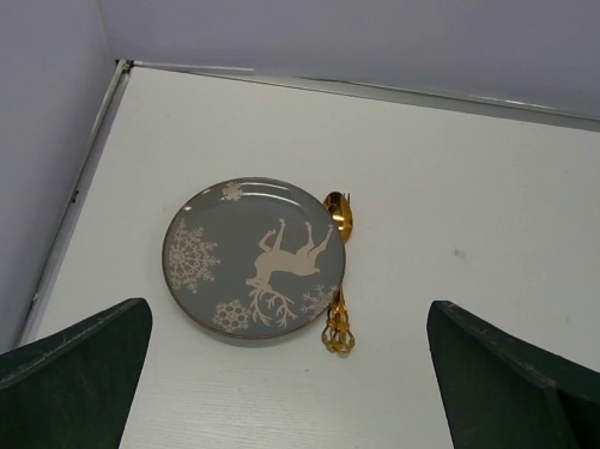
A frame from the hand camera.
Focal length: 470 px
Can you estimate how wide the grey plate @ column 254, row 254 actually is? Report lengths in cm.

20.9 centimetres

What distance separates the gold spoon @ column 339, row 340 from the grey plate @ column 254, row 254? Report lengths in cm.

14.3 centimetres

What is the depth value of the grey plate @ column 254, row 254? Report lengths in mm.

560 millimetres

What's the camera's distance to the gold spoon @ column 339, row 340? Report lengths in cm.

52.4 centimetres

